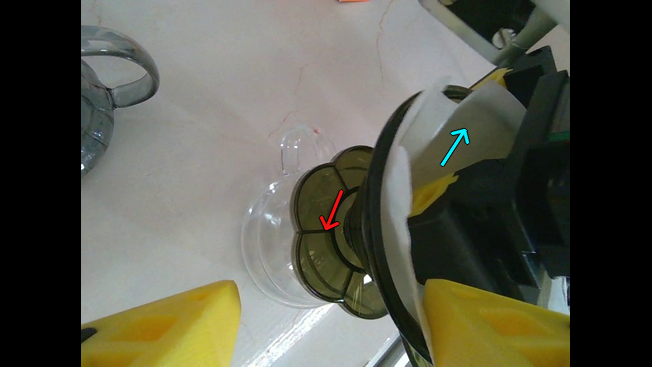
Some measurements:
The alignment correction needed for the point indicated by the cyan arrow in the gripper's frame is 5 cm to the right and 4 cm up.
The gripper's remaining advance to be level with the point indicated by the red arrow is 6 cm.
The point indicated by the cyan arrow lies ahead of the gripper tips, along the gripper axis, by 5 cm.
